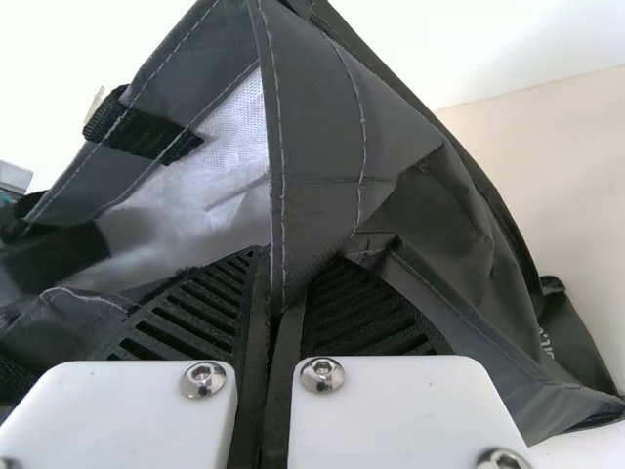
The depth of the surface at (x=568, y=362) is 320mm.
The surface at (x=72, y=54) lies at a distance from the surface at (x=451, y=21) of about 695mm.
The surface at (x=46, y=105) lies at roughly 870mm from the camera.
